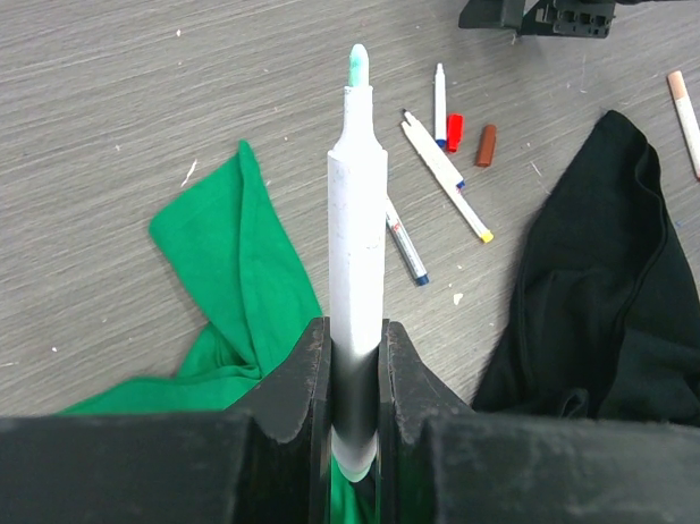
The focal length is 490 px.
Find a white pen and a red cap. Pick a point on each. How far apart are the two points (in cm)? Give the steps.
White pen: at (440, 73), depth ≈ 44.8 cm
Red cap: at (453, 127), depth ≈ 43.8 cm
Gap in the image plane ≈ 5.4 cm
Depth gap = 44.8 - 43.8 = 1.0 cm
Straight-line distance = √(gap in the image plane² + depth gap²) = √(5.4² + 1.0²) = 5.5 cm
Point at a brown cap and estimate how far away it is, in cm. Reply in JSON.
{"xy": [487, 144], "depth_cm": 44.3}
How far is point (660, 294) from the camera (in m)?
0.439
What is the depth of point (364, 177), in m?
0.097
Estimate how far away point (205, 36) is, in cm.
40.5
